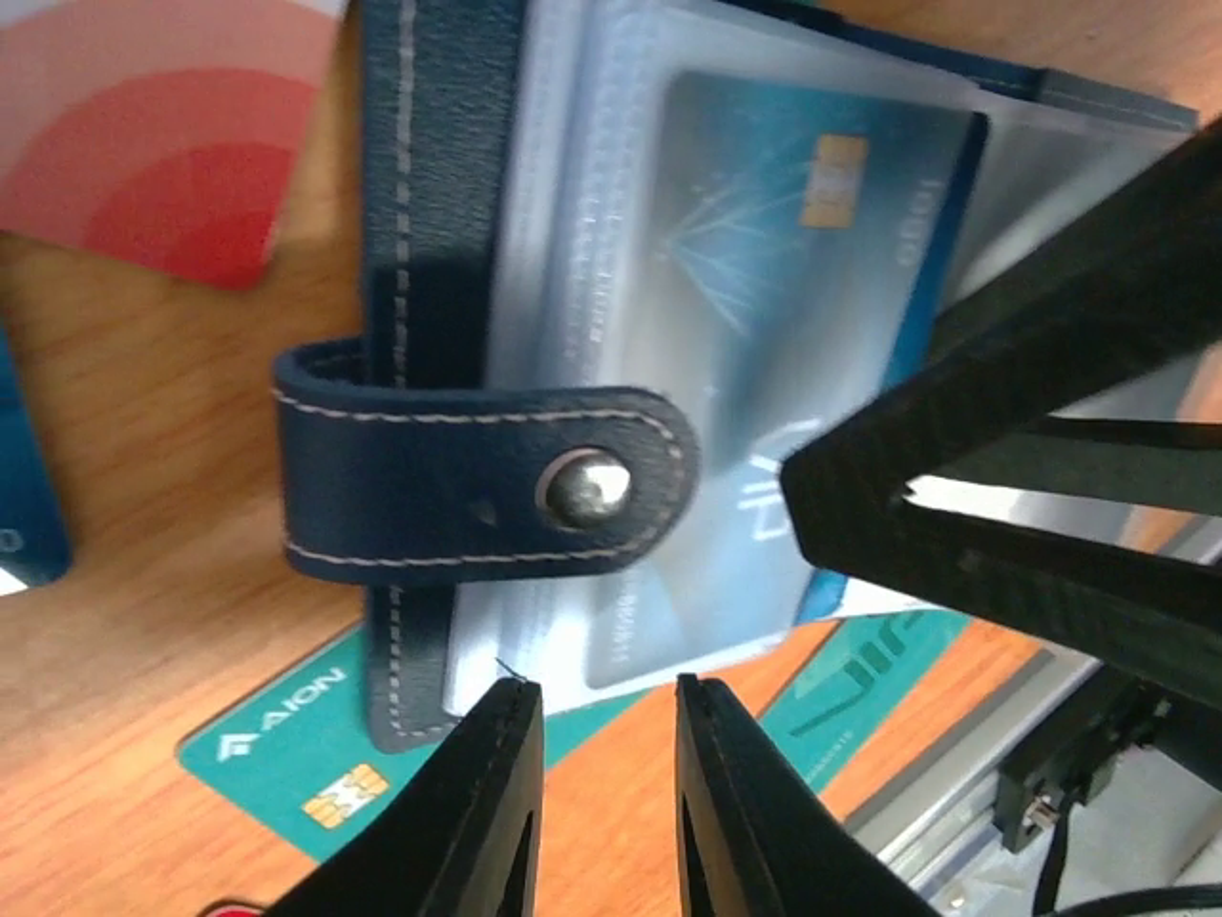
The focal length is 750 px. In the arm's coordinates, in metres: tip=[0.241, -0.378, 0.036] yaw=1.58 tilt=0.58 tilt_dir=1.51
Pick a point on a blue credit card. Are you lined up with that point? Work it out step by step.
Blue credit card: at (35, 554)
Spot straight below the gripper: (560, 656)
Offset right in the image ≈ -0.053 m
Offset up in the image ≈ 0.030 m
Image right, in the arm's axes = (cos(yaw), sin(yaw)) = (cos(1.58), sin(1.58)) = (-0.009, 1.000)
Image up, in the arm's axes = (-sin(yaw), cos(yaw)) = (-1.000, -0.009)
Move = offset right × image right + offset up × image up = -0.053 × (-0.009, 1.000) + 0.030 × (-1.000, -0.009) = (-0.030, -0.053) m
Goal = tip + move = (0.241, -0.378) + (-0.030, -0.053) = (0.211, -0.431) m
Length of the move = √((-0.030)² + (-0.053)²) = 0.061 m
Lined up (within 0.02 m)? 0.061 ≥ 0.02, so no
